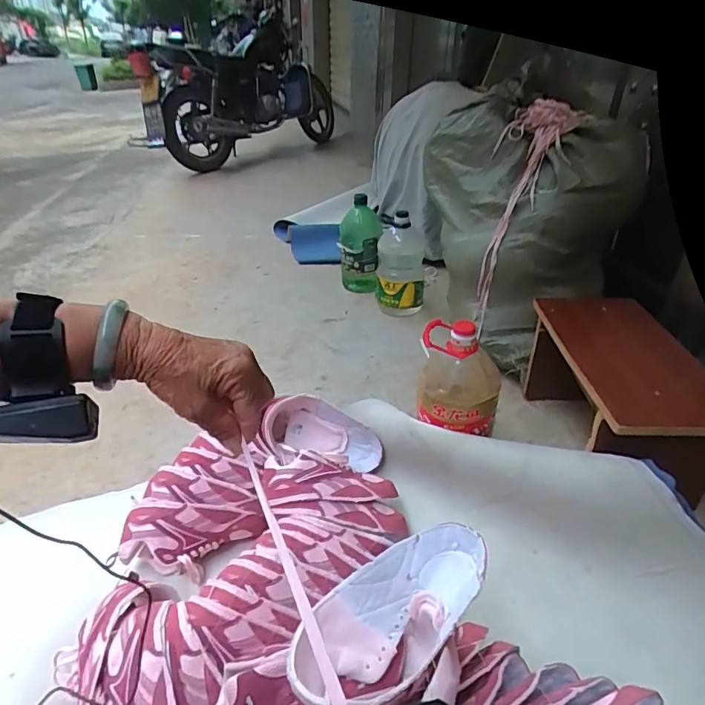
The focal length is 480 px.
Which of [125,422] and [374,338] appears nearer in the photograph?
[125,422]

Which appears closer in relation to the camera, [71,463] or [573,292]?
[71,463]

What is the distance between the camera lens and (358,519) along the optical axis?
2.778 ft

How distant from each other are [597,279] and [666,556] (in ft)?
2.34

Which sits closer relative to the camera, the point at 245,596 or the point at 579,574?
the point at 245,596

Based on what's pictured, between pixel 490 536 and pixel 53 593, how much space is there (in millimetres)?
829

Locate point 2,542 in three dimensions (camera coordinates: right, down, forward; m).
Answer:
(-0.663, 0.360, 0.907)

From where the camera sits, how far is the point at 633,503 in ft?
2.54

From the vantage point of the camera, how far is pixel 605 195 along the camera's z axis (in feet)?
3.76

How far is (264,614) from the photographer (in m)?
0.68

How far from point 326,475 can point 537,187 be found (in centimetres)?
85.5

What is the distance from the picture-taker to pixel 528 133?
126.2cm

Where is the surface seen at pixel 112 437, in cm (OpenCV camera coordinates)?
(-59.9, 21.2, 119.5)

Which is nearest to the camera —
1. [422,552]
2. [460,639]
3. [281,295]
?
[422,552]

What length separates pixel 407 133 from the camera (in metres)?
2.06

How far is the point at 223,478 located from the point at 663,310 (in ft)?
3.41

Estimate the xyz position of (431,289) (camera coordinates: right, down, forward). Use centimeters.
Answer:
(30.4, -24.1, 184.0)

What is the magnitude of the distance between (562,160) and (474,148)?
270mm

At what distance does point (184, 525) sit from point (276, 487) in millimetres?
167

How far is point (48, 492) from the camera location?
1026mm

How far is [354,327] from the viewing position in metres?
1.59

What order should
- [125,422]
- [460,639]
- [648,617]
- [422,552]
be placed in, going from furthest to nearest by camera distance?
[125,422], [648,617], [460,639], [422,552]

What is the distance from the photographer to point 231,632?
2.139ft
